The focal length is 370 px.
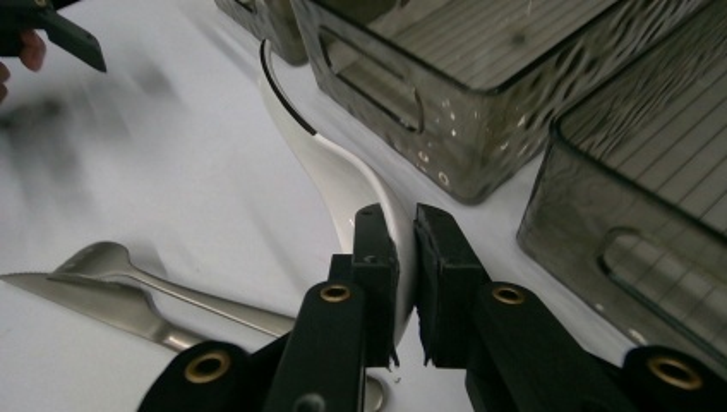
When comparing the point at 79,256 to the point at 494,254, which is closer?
the point at 494,254

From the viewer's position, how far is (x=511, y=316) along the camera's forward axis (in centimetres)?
6.3

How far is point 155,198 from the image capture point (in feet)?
0.78

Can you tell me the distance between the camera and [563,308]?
161mm

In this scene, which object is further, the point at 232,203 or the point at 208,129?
the point at 208,129

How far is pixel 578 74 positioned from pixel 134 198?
0.867ft

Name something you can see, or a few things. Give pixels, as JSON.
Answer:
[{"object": "white spoon", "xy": [331, 162]}]

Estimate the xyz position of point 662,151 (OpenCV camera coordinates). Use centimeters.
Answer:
(15.7, -2.8, 19.4)

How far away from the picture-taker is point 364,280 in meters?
0.07

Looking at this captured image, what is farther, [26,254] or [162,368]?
[26,254]

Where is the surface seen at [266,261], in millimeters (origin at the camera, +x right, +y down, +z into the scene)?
(-51, 30, 199)

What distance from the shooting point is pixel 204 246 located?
211 millimetres

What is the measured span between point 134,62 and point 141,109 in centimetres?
7.4

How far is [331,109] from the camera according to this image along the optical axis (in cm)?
25.6

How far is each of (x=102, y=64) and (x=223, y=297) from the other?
7.61 inches

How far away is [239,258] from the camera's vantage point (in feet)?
0.67

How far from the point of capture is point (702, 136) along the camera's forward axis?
0.20 m

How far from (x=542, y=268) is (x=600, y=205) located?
60 mm
